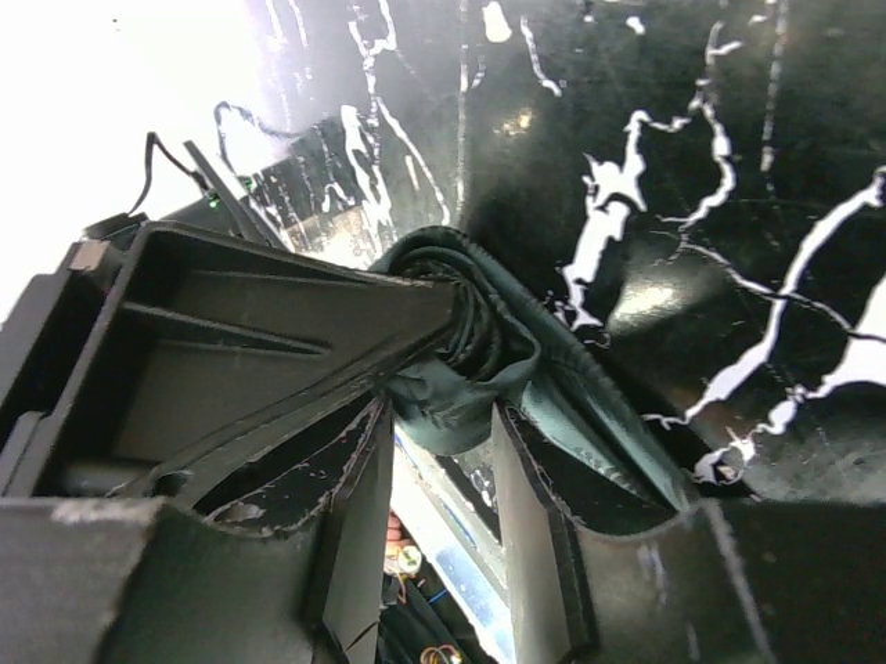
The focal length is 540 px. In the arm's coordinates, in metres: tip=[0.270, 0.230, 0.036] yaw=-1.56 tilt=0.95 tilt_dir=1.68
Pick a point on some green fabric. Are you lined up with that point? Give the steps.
Green fabric: pixel (512, 353)
Spot straight below the gripper: (524, 355)
Offset right in the image ≈ 0.004 m
Offset up in the image ≈ 0.013 m
Image right, in the arm's axes = (cos(yaw), sin(yaw)) = (cos(-1.56), sin(-1.56)) = (0.011, -1.000)
Image up, in the arm's axes = (-sin(yaw), cos(yaw)) = (1.000, 0.011)
Move = offset right × image right + offset up × image up = 0.004 × (0.011, -1.000) + 0.013 × (1.000, 0.011) = (0.013, -0.004) m
New position = tip + move = (0.270, 0.230) + (0.013, -0.004) = (0.283, 0.226) m
Distance to move = √(0.013² + (-0.004)²) = 0.014 m
Lined up (within 0.02 m)? 0.014 < 0.02, so yes
